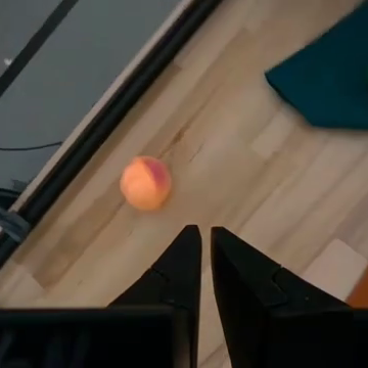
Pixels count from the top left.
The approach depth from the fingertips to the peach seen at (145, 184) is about 8.0 in.
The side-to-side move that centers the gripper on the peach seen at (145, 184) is 1.6 in to the left.
